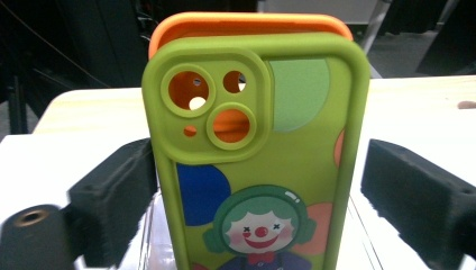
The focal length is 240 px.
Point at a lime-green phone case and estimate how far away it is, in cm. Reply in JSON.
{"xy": [255, 98], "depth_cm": 7.1}
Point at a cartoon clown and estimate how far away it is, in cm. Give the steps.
Location: (263, 223)
Edge pixels: (213, 227), (314, 227)
Apparent size = 314 - 213 = 101 px
Real size ≈ 3.8 cm
Distance = focal length · real size / apparent size = 240 · 3.8 / 101 = 9.0 cm
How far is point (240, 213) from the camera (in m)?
0.086
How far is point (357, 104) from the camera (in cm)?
7.4
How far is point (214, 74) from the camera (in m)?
0.068
